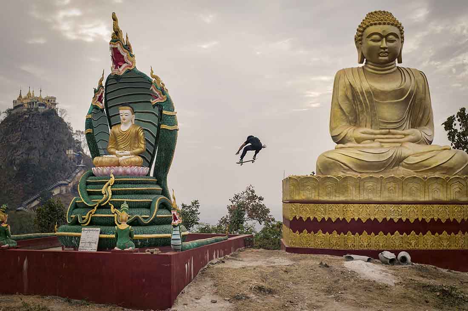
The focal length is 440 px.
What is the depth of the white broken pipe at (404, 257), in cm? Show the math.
Opposite edges: (396, 257), (411, 257)
True size ~ 31.2 cm
Apparent size = 411 - 396 = 15 px
Distance from the camera = focal length * true size / apparent size = 440 * 31.2 / 15 = 915.2 cm
